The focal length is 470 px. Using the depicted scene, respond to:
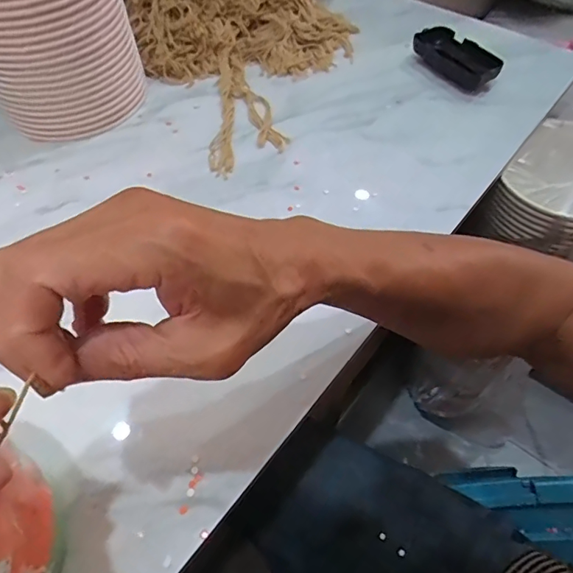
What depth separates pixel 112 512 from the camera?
0.306m

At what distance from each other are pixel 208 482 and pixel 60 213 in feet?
0.997

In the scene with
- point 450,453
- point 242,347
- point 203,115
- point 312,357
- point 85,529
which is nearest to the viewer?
point 242,347

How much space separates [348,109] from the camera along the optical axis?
541 mm

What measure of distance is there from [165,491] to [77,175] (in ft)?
1.094

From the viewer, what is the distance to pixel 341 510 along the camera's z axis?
0.473m

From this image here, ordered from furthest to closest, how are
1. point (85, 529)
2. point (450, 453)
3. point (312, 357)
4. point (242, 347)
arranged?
point (450, 453) > point (312, 357) > point (85, 529) > point (242, 347)

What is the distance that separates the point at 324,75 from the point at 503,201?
0.853 ft

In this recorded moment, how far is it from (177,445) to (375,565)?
259 mm

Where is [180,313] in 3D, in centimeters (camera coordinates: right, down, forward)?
(-4.2, 1.1, 18.9)

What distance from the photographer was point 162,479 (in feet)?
1.040

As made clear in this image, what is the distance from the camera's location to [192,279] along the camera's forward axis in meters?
0.174

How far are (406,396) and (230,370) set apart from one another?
32.47 inches

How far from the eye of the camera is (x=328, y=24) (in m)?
0.635

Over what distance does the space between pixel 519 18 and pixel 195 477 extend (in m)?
1.573

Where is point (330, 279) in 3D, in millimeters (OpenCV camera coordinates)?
(21, -3, 230)

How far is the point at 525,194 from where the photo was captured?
19.43 inches

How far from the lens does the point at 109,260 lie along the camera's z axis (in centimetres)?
15.8

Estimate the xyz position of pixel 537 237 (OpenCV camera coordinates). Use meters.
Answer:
(0.268, -0.052, 0.508)

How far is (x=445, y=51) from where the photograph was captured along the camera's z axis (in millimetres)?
577

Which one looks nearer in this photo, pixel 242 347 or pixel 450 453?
pixel 242 347

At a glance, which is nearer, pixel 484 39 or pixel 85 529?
pixel 85 529

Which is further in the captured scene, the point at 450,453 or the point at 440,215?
the point at 450,453
